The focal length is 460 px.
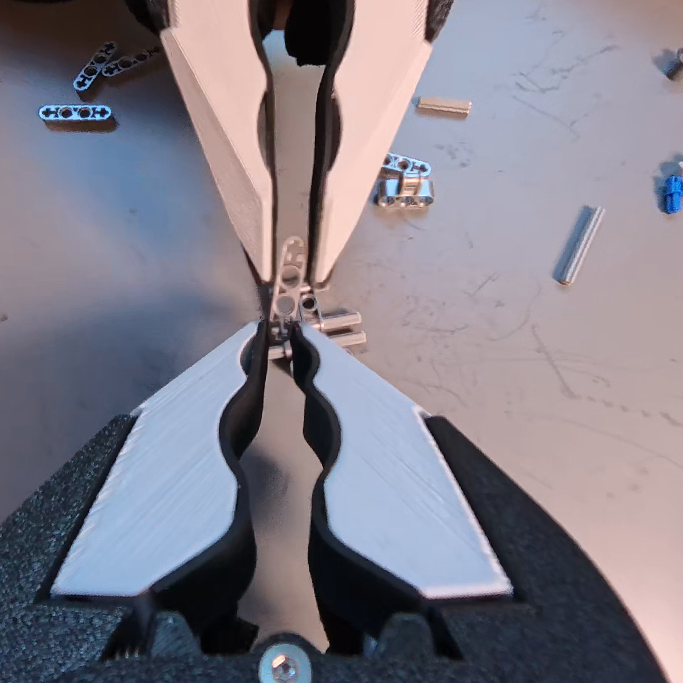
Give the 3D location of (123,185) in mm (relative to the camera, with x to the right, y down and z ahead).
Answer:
(-96, -66, 193)

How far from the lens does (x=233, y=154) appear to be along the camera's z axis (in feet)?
0.389

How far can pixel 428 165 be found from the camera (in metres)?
0.207

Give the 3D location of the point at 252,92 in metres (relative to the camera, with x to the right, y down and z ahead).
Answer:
(-0.023, -0.060, 0.116)

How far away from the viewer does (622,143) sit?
23.2 cm

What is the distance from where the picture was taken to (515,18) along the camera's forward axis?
253 mm

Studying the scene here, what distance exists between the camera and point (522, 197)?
0.216 m

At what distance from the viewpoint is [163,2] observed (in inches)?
4.28

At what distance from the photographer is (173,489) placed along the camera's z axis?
0.074 m

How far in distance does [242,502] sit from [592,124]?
0.239 meters

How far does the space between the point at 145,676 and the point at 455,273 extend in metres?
0.178

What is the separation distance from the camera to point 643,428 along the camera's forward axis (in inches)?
7.27

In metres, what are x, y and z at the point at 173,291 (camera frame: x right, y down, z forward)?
(-0.069, -0.019, 0.179)

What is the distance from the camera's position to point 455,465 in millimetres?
87
